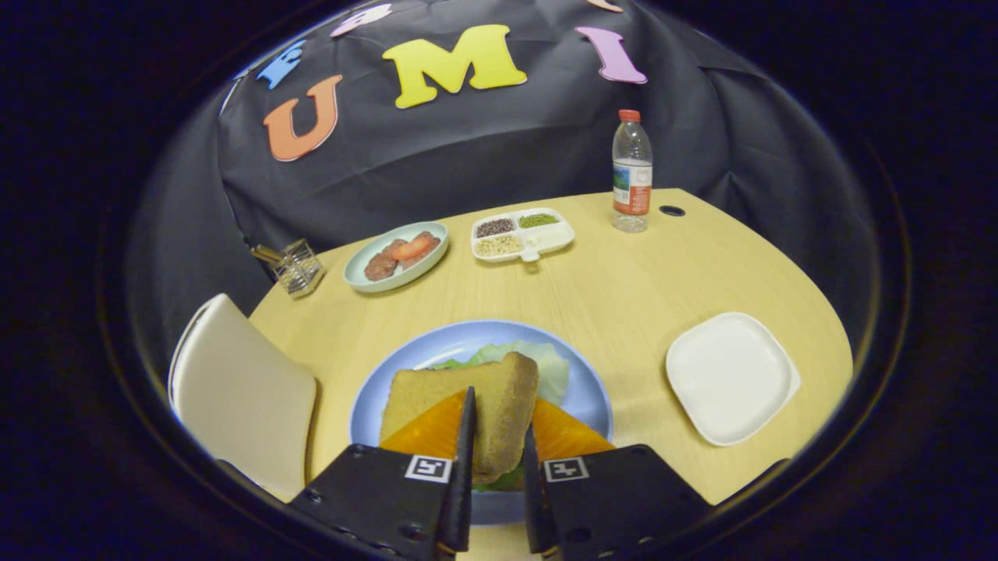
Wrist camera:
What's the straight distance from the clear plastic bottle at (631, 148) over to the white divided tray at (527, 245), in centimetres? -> 23
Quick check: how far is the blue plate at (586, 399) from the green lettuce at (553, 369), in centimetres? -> 4
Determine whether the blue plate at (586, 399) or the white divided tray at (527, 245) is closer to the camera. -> blue plate
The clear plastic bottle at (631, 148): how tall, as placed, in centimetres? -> 21
